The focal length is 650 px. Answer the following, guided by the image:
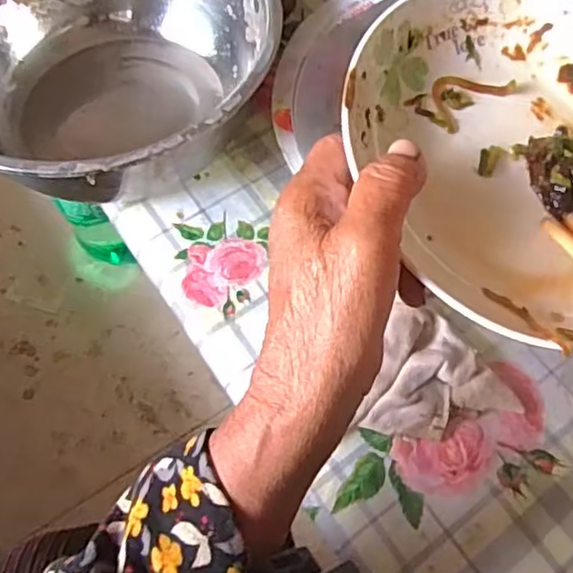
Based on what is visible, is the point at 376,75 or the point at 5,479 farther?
the point at 5,479

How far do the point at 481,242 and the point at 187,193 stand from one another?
26.2 cm

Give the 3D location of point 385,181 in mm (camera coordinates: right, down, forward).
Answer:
(37, -39, 232)

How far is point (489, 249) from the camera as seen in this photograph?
275 millimetres

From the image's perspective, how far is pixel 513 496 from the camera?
375mm

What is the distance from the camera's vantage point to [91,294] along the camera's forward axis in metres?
0.915

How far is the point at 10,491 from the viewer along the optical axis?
0.802m

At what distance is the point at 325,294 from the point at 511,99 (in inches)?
6.08

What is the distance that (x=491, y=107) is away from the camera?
0.981 feet

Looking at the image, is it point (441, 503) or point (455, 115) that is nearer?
point (455, 115)

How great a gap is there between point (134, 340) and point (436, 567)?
1.947 ft

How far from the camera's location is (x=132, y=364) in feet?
2.838

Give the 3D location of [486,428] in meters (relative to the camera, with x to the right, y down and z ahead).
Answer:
(0.123, 0.085, 0.394)

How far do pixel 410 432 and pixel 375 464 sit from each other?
2.8 cm

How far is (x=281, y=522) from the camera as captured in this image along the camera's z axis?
270mm

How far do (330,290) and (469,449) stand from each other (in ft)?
0.694

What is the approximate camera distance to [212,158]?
18.98 inches

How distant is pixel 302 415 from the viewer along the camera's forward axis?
23.3cm

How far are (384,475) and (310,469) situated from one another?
0.455 feet

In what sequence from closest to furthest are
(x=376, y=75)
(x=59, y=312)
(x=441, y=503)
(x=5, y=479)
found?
(x=376, y=75), (x=441, y=503), (x=5, y=479), (x=59, y=312)

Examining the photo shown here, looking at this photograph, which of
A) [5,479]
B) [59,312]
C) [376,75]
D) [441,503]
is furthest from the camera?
[59,312]

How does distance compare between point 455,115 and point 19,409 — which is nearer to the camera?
point 455,115

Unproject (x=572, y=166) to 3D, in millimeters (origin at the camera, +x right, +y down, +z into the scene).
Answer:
(132, -56, 283)
